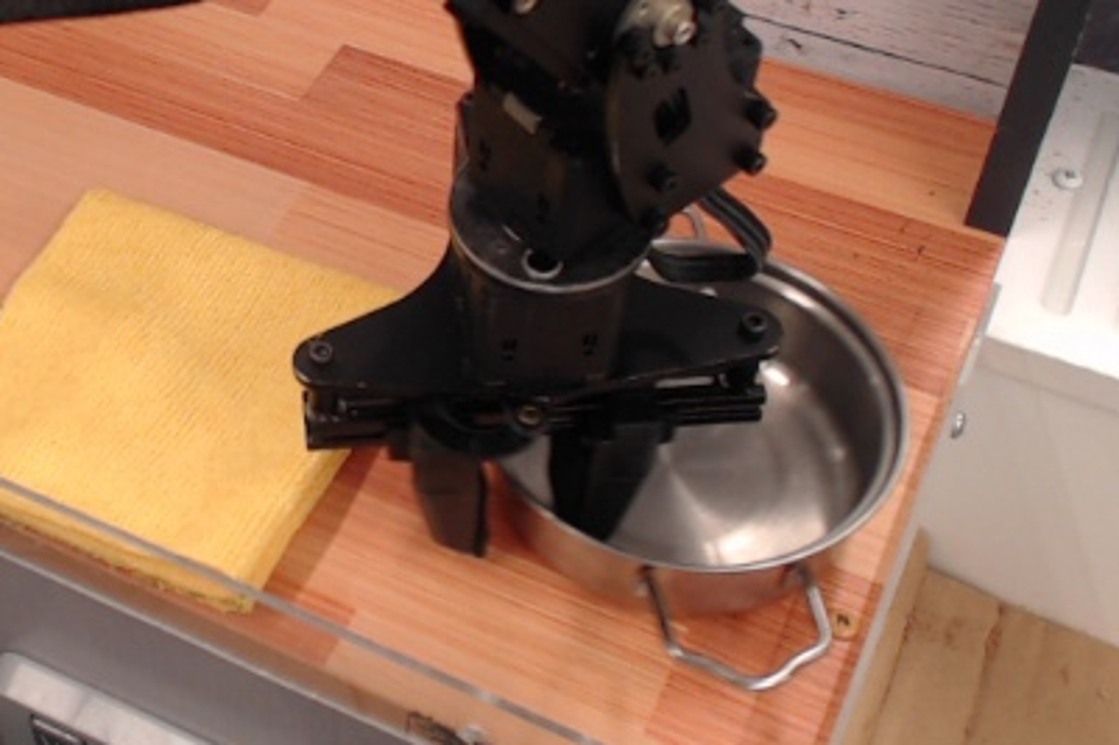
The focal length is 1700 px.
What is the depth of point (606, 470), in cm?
37.4
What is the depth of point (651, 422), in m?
0.364
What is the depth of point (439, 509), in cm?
38.2
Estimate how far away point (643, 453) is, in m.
0.369
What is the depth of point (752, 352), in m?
0.357
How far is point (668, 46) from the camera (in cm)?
26.9
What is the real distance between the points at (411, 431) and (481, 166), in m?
0.077
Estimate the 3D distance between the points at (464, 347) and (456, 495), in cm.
3.9
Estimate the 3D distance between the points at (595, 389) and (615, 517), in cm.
5.1
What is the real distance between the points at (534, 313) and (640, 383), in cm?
4.5
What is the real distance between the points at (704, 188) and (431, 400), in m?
0.084
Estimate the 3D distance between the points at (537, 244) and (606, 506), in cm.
9.7
